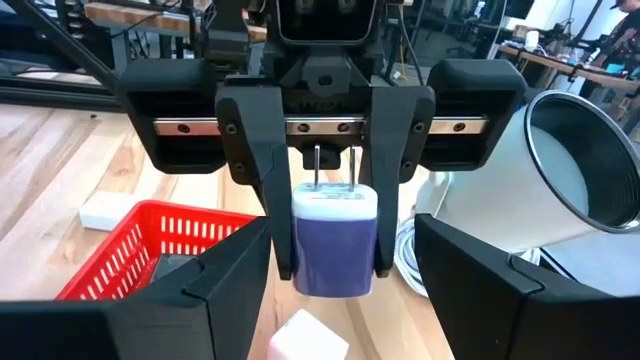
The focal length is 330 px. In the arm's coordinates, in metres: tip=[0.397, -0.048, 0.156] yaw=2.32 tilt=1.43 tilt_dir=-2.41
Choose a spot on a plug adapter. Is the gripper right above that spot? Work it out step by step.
Plug adapter: pixel (335, 240)
Spot straight below the gripper: (350, 232)
Gap right in the picture ≈ -0.006 m
Gap up in the picture ≈ -0.007 m
Picture right, in the arm's axes = (cos(yaw), sin(yaw)) = (cos(2.32), sin(2.32)) = (-0.681, 0.732)
Picture up, in the arm's axes = (-sin(yaw), cos(yaw)) = (-0.732, -0.681)
Move = gap right × picture right + gap up × picture up = -0.006 × (-0.681, 0.732) + (-0.007) × (-0.732, -0.681) = (0.009, 0.000) m
Goal = tip + move = (0.397, -0.048) + (0.009, 0.000) = (0.406, -0.048) m
Distance to move = √(0.009² + 0.000²) = 0.009 m
Lined up (within 0.02 m)? 0.009 < 0.02, so yes
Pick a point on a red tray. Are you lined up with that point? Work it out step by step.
Red tray: pixel (121, 259)
Spot straight below the gripper: (350, 232)
Gap right in the picture ≈ -0.144 m
Gap up in the picture ≈ 0.096 m, after correcting for the viewing angle (in raw pixels, the point is below the landing spot)
Picture right, in the arm's axes = (cos(yaw), sin(yaw)) = (cos(2.32), sin(2.32)) = (-0.681, 0.732)
Picture up, in the arm's axes = (-sin(yaw), cos(yaw)) = (-0.732, -0.681)
Move = gap right × picture right + gap up × picture up = -0.144 × (-0.681, 0.732) + 0.096 × (-0.732, -0.681) = (0.028, -0.171) m
Goal = tip + move = (0.397, -0.048) + (0.028, -0.171) = (0.425, -0.219) m
Distance to move = √(0.028² + (-0.171)²) = 0.173 m
Lined up (within 0.02 m)? 0.173 ≥ 0.02, so no
